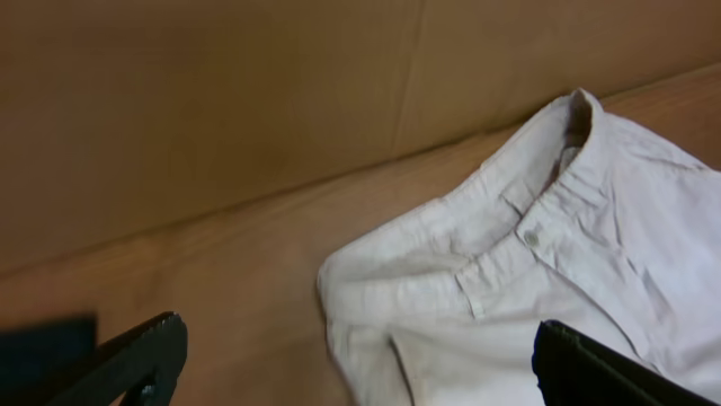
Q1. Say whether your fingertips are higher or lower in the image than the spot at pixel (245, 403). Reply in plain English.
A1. In the image, the fingertips appear higher than the spot at pixel (245, 403).

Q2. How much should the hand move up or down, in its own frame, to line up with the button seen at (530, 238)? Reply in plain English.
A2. The up/down offset of the button seen at (530, 238) from the tool axis, in the tool frame, is 5.8 inches down.

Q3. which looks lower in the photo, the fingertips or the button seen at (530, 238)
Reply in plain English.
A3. The fingertips are lower in the photo.

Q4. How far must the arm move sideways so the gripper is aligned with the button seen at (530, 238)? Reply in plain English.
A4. The left/right gap between the gripper fingers and the button seen at (530, 238) measures 7.6 inches right.

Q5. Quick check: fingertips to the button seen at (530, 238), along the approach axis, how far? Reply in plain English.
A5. The approach-axis offset between the TCP and the button seen at (530, 238) is 11.4 inches.

